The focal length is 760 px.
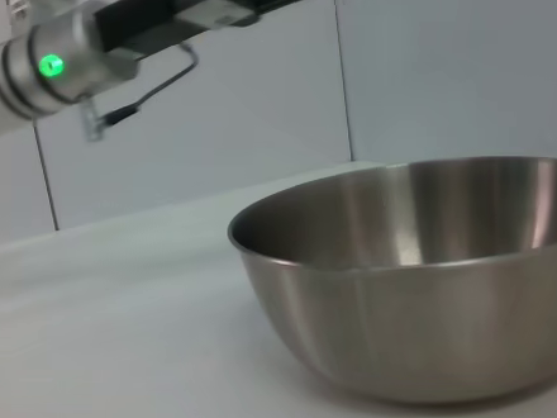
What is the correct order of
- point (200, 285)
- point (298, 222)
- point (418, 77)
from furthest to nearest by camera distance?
point (418, 77) → point (200, 285) → point (298, 222)

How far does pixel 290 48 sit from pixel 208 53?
0.369 ft

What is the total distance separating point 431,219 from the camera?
51.2cm

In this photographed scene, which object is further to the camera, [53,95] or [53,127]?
[53,127]

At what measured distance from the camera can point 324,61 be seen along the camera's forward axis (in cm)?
101.4

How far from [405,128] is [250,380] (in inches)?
21.74

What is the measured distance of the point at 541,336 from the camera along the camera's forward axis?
13.99 inches

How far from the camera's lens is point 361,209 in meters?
0.521

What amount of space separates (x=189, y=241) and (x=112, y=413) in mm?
356

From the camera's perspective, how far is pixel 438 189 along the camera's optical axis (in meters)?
0.512

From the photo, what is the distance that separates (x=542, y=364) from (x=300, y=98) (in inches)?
26.99

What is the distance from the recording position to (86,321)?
22.88 inches

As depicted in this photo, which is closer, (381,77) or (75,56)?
(75,56)

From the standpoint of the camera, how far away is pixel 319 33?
1.004m

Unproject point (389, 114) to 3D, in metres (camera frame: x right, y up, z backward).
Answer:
(0.138, 0.118, -0.958)

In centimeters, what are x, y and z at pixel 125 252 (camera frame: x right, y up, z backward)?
(-15.2, -4.4, -76.4)

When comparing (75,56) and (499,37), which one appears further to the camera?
(499,37)

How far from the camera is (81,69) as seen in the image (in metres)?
0.517

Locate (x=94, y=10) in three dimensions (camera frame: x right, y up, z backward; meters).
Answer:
(-0.123, 0.133, -0.509)

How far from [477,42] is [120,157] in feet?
1.423

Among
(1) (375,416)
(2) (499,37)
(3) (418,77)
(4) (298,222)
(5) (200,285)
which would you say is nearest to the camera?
(1) (375,416)

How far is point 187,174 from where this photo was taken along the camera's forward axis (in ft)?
3.170

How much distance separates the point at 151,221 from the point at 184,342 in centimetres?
39.0
